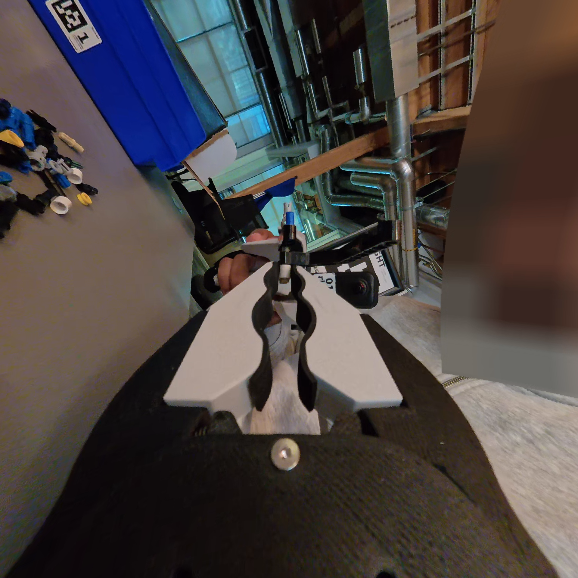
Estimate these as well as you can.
The vector from the grey table located at column 94, row 312 to the small lego assembly located at column 292, row 256 has a length of 109 millimeters.
The distance between the camera and the blue bin located at column 125, row 78 comes out to 278 millimeters.
From the viewpoint of this photo, the grey table located at column 94, row 312 is 122 millimeters away.
The long black beam located at column 353, row 245 lies at roughly 169 millimeters from the camera.
